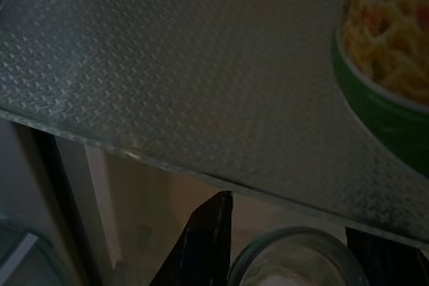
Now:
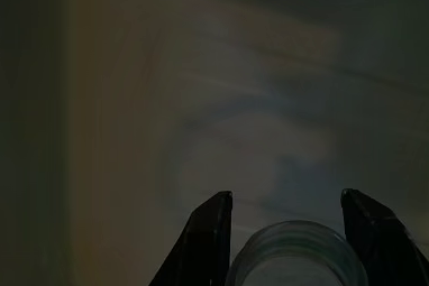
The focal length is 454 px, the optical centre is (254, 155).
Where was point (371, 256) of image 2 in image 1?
on the gripper
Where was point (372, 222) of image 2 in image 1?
on the gripper
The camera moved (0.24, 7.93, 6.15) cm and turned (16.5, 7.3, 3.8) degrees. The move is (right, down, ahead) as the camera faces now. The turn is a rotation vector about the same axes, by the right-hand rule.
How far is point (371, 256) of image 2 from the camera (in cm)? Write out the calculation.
Same point in image 1: it moves with the camera, so can't triangulate
Depth ≈ 8.4 cm
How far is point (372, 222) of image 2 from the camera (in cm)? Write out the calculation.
Same point in image 1: it moves with the camera, so can't triangulate
Depth ≈ 8.6 cm
